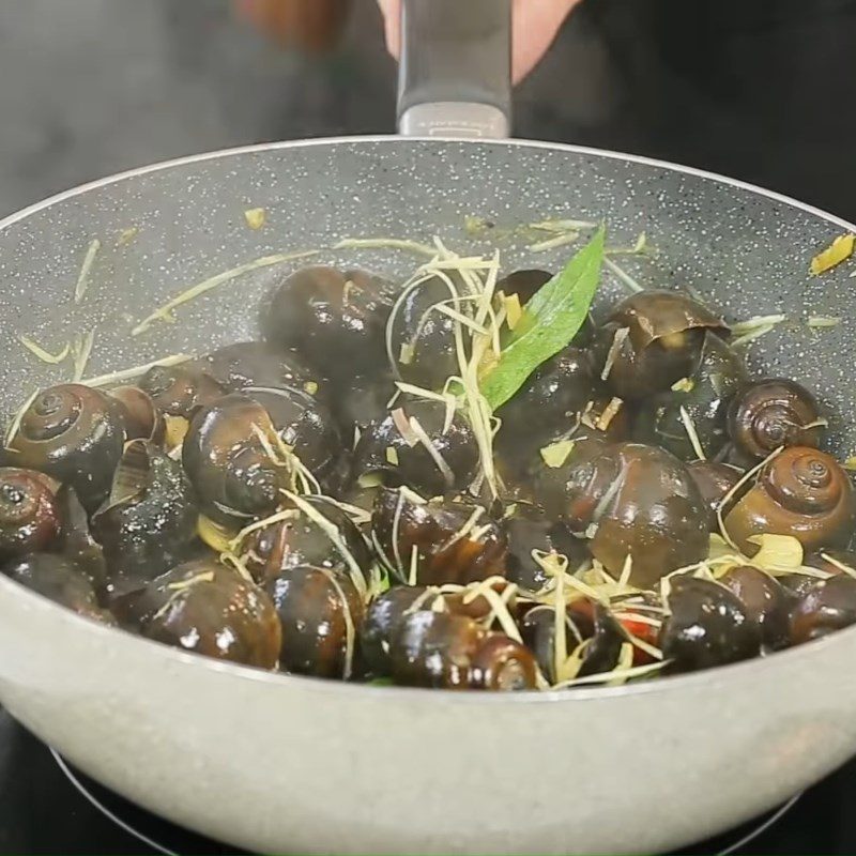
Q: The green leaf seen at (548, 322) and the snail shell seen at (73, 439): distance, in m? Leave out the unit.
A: 0.141
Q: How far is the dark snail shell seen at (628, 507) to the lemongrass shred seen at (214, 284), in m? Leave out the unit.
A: 0.189
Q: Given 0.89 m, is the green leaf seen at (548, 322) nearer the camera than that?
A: Yes.
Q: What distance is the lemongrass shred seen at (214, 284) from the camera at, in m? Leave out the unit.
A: 0.624
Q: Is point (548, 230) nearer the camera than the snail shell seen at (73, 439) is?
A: No.
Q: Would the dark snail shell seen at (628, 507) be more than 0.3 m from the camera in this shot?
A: Yes.
